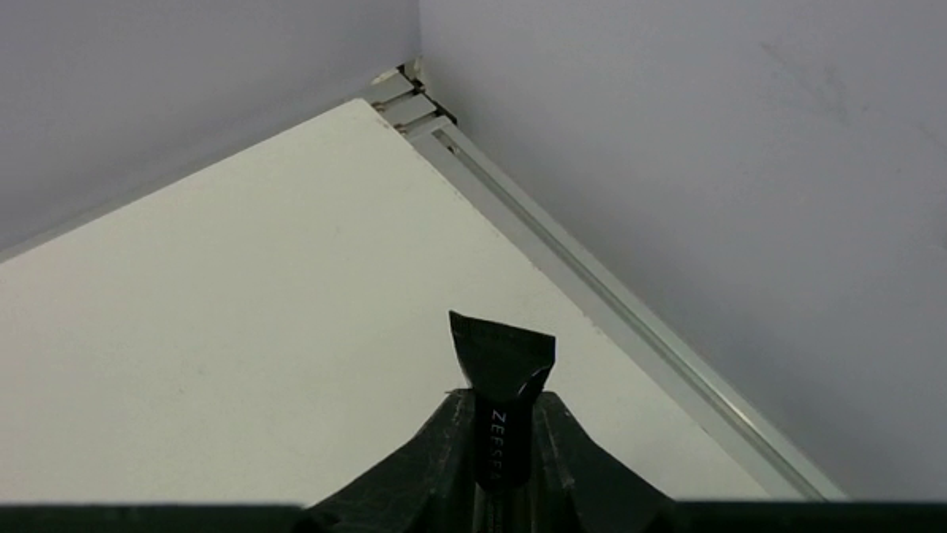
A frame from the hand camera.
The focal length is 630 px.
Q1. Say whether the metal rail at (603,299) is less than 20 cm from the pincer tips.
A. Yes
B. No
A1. B

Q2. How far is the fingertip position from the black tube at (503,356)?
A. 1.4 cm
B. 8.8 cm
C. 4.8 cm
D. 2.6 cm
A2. A

